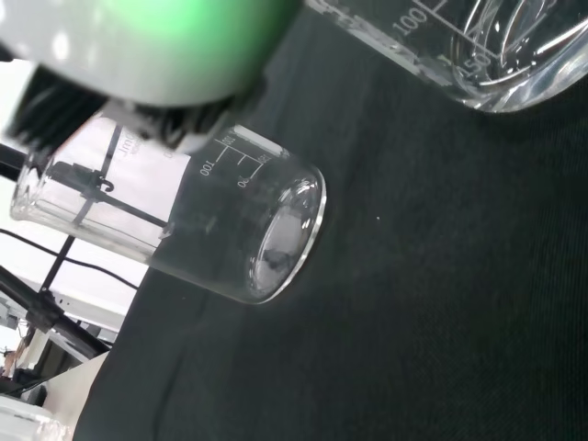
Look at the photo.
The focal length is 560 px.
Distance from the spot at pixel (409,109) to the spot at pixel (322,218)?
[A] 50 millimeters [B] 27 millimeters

[A] 50 millimeters

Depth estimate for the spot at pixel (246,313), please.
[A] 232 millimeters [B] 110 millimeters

[A] 232 millimeters

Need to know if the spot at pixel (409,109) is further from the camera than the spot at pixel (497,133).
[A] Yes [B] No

[A] Yes

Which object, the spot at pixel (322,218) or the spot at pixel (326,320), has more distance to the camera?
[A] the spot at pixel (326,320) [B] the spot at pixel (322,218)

[B] the spot at pixel (322,218)

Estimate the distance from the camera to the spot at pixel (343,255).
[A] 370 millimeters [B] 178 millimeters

[B] 178 millimeters

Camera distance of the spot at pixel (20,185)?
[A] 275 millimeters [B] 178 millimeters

[B] 178 millimeters

